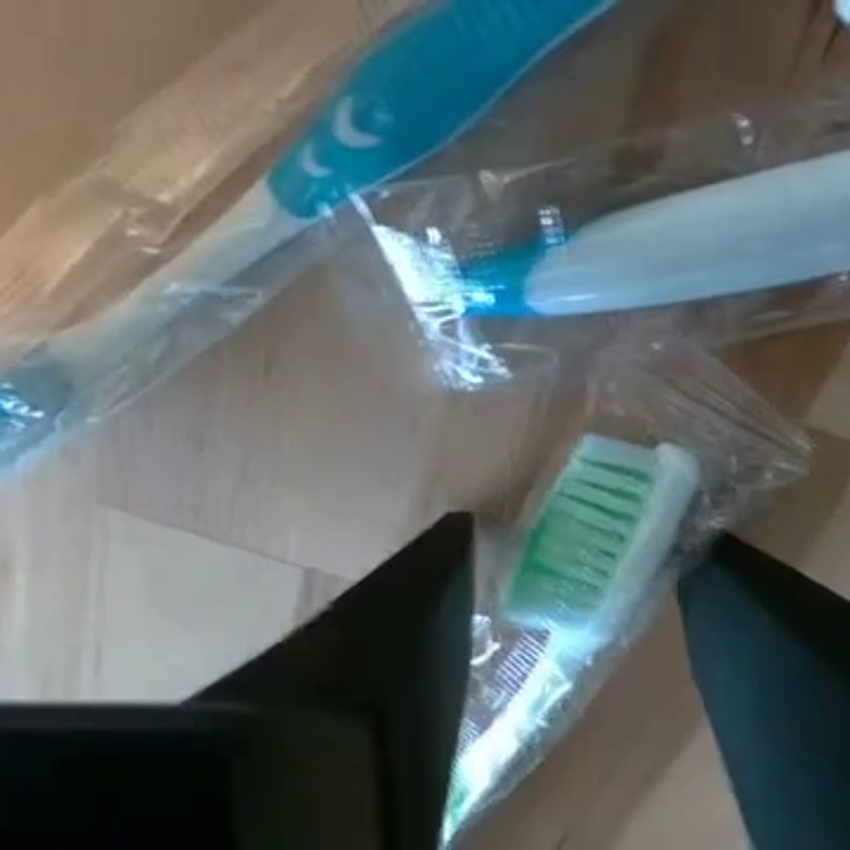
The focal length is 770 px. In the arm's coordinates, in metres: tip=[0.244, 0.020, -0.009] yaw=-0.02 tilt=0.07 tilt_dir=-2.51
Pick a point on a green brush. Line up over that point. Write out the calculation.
Green brush: pixel (577, 556)
Spot straight below the gripper: (583, 564)
Offset right in the image ≈ -0.001 m
Offset up in the image ≈ 0.008 m
Image right, in the arm's axes = (cos(yaw), sin(yaw)) = (cos(-0.02), sin(-0.02)) = (1.000, -0.020)
Image up, in the arm's axes = (-sin(yaw), cos(yaw)) = (0.020, 1.000)
Move = offset right × image right + offset up × image up = -0.001 × (1.000, -0.020) + 0.008 × (0.020, 1.000) = (-0.001, 0.008) m
New position = tip + move = (0.244, 0.020) + (-0.001, 0.008) = (0.243, 0.028) m
Length of the move = √((-0.001)² + 0.008²) = 0.008 m
Lined up to begin with (within 0.02 m)? 0.008 < 0.02, so yes
